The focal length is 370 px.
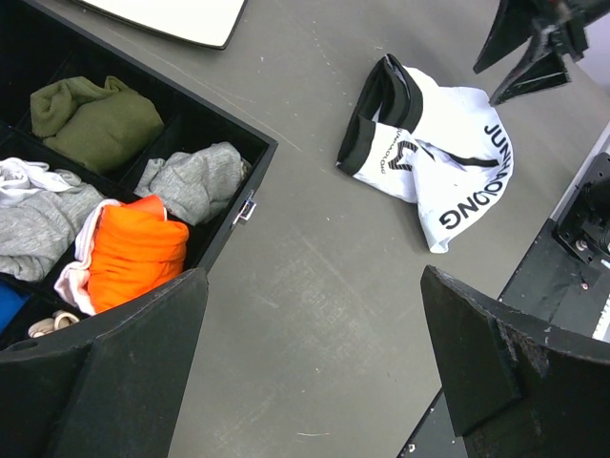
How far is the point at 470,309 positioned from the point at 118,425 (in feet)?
0.301

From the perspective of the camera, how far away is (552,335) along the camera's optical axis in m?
0.080

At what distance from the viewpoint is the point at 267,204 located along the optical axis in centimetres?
35.7

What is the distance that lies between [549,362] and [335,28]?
0.482 m

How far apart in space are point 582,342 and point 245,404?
0.885 feet

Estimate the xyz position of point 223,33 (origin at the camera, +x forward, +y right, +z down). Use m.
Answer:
(0.390, -0.091, -0.207)

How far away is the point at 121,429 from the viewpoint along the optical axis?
85 millimetres

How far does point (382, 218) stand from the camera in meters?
0.391

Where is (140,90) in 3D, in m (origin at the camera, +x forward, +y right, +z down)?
(0.294, -0.135, -0.111)

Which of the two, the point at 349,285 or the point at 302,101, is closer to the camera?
the point at 349,285

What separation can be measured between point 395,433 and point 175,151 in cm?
30.8

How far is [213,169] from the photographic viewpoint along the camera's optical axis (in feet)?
0.969

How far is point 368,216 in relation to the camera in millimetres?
387

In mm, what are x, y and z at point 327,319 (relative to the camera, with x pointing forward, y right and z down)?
(338, 16, 81)

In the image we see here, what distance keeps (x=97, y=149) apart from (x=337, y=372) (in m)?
0.265

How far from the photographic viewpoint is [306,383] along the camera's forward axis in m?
0.314

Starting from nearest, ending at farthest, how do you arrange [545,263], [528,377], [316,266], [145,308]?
[528,377] < [145,308] < [316,266] < [545,263]

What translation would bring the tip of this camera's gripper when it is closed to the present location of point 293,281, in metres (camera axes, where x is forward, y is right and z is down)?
(0.190, -0.016, 0.028)

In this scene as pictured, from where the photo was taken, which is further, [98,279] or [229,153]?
[229,153]

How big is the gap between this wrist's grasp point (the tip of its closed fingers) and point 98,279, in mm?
163

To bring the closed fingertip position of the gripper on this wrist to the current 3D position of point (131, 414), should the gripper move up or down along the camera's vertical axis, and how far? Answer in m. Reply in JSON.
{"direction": "down", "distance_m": 0.026}

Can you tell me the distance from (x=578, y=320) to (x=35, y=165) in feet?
1.781

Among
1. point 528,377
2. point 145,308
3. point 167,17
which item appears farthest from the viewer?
point 167,17

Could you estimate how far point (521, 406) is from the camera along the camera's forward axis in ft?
0.251

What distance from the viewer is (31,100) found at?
0.258 metres

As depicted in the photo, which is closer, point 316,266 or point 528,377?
point 528,377

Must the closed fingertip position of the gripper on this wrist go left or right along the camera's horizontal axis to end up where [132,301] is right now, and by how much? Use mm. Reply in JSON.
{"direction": "left", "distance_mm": 52}
